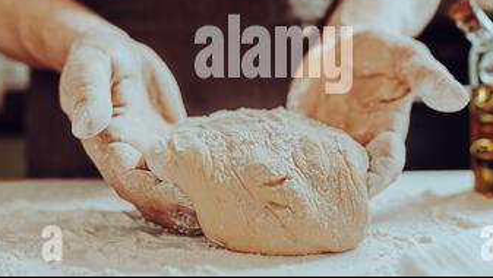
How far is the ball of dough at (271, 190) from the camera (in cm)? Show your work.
Edges: (147, 163), (368, 163)
True size ≈ 16.0 cm
Apparent size = 368 − 147 = 221 px
Focal length ≈ 760 px
Depth = focal length × true size / apparent size = 760 × 16.0 / 221 = 55.0 cm
